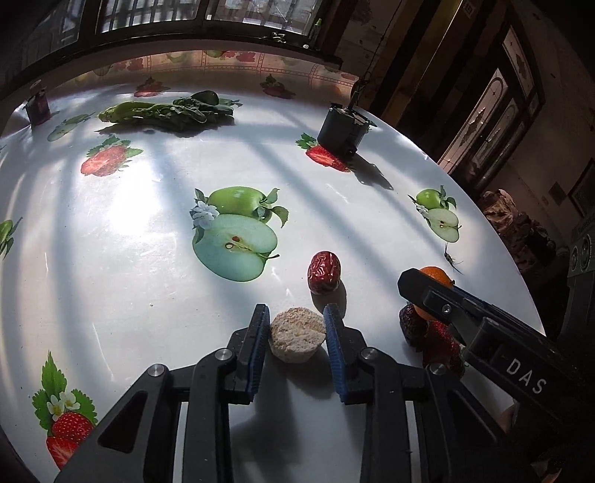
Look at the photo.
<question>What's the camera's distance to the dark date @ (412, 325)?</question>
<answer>About 14.2 centimetres</answer>
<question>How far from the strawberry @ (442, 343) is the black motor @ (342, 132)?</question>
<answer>About 26.0 centimetres</answer>
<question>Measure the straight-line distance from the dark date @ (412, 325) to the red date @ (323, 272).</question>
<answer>About 7.7 centimetres</answer>
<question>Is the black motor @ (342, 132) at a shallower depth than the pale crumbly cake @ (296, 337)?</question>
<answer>No</answer>
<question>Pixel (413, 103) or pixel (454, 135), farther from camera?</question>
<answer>Pixel (454, 135)</answer>
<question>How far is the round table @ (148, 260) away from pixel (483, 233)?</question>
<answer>About 36.9 centimetres</answer>
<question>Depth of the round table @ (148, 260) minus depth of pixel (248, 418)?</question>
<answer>About 3.2 centimetres</answer>
